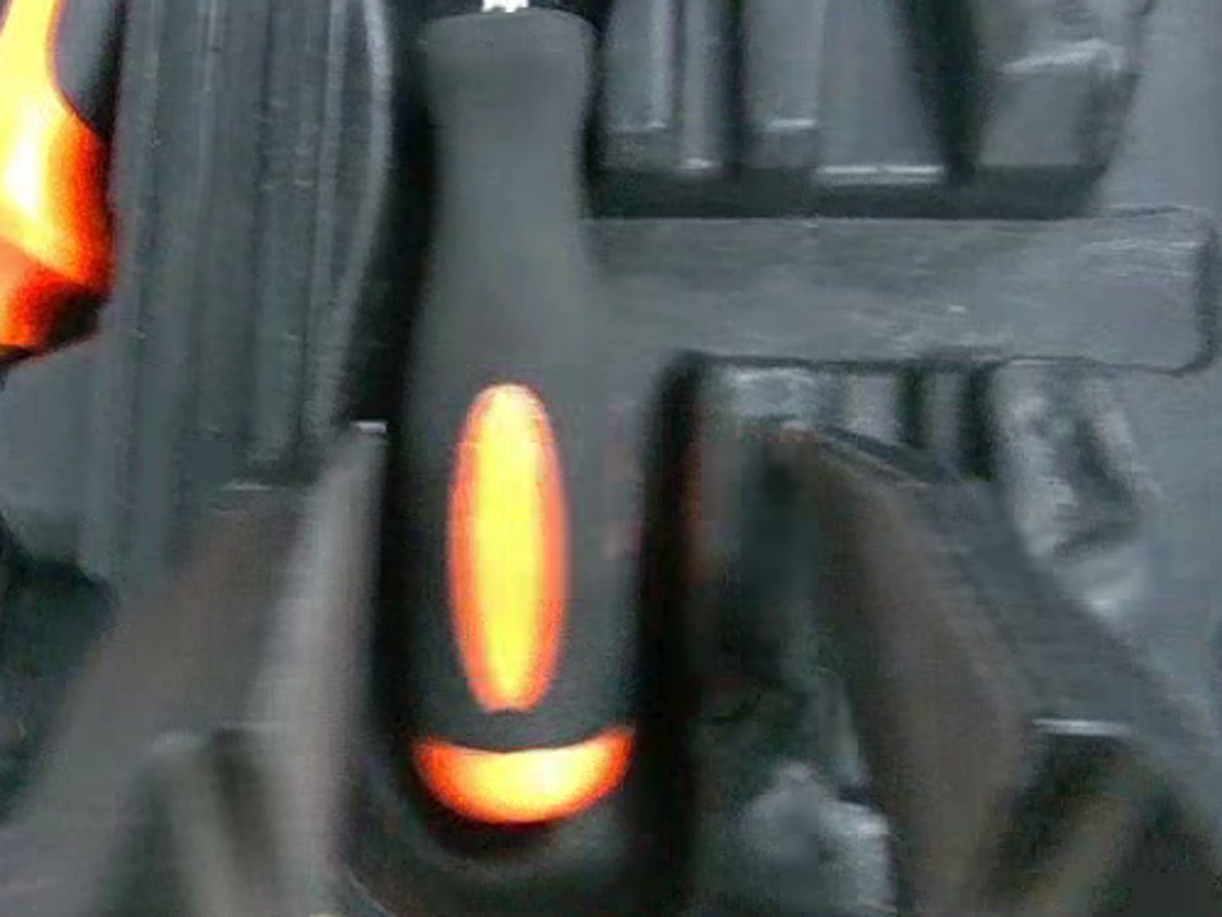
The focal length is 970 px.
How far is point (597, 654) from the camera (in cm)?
9.2
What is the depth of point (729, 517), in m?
0.099
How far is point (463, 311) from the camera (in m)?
0.097
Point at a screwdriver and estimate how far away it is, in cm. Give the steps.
Location: (499, 548)
Endpoints: (482, 11), (532, 821)
Size in the image = √((532 − 482)² + (821 − 11)²) = 812 px
Physical size ≈ 8.2 cm
Distance = focal length × physical size ÷ size in the image = 970 × 8.2 ÷ 812 = 9.8 cm
